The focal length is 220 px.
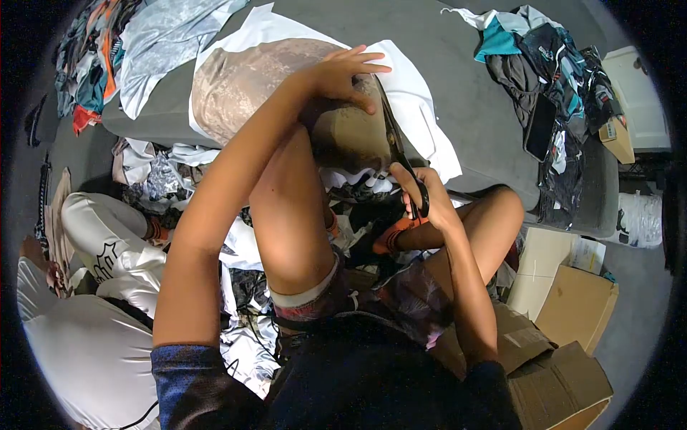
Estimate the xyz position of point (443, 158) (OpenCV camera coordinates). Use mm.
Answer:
(176, -108, 349)

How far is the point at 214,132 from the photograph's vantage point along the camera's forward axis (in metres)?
0.338

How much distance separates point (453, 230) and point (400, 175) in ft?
0.356

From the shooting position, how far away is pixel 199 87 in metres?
0.283

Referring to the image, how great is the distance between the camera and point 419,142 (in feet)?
1.113

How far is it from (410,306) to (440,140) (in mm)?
323

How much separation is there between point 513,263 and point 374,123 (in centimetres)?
92.5

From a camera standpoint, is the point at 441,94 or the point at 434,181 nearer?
the point at 434,181

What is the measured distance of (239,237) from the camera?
0.589 meters

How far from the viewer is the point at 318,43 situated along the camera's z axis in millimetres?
305

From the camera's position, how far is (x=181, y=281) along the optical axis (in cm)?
15.6

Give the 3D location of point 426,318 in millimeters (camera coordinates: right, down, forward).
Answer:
(169, 203, 394)

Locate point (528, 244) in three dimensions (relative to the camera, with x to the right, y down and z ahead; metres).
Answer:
(0.980, 0.135, 0.854)

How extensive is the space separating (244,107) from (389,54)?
278 millimetres

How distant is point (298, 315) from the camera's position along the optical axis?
340 mm

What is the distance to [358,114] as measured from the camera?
0.322 meters

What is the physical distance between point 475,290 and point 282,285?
0.975 ft

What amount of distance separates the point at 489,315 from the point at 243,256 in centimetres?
63.5

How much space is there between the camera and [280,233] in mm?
296
